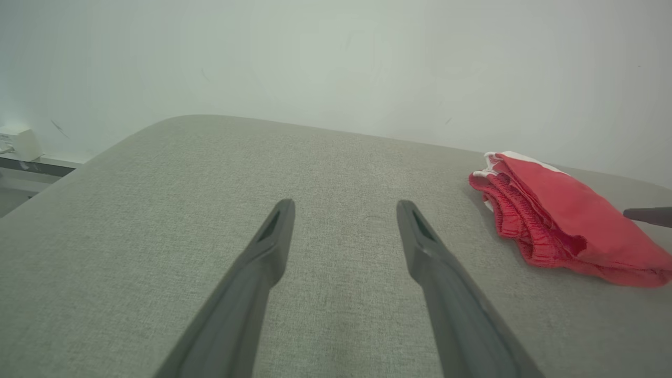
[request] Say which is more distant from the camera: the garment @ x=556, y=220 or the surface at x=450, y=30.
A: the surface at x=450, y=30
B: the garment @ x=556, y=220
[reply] A: the surface at x=450, y=30
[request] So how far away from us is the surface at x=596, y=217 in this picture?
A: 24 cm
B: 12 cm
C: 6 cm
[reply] A: 24 cm
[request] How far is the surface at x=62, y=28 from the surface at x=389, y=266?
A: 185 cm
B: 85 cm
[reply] B: 85 cm
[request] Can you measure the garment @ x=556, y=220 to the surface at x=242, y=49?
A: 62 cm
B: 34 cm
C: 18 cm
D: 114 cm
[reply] A: 62 cm
